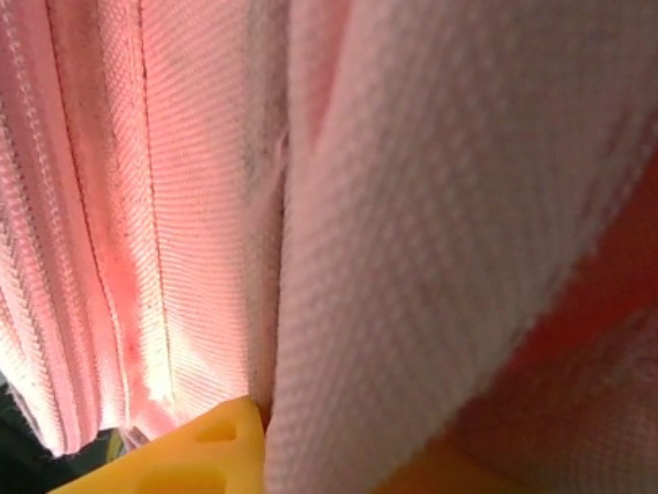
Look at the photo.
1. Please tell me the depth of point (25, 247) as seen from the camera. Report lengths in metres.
0.090
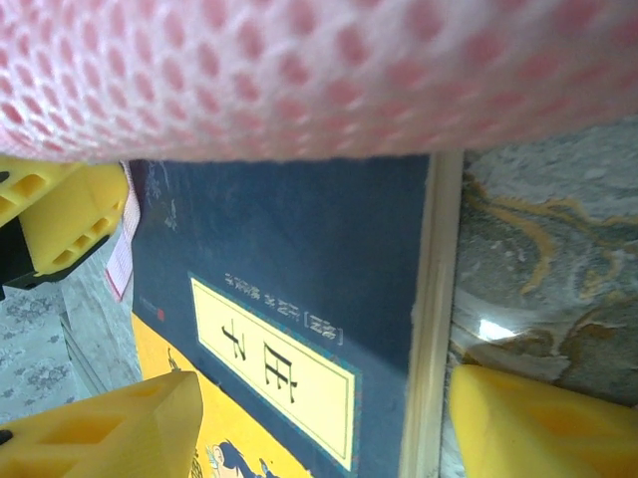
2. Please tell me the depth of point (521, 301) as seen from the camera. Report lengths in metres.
0.080
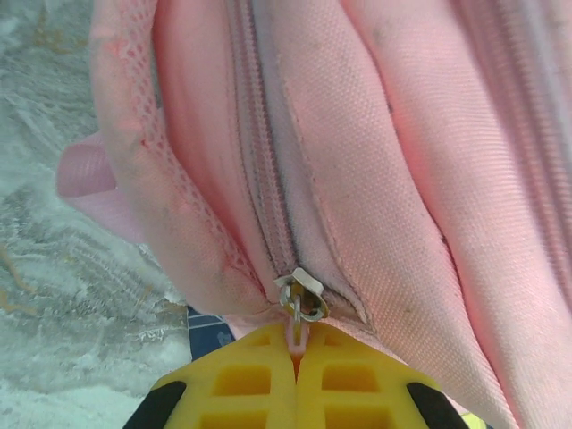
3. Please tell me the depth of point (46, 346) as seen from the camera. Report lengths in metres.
0.166
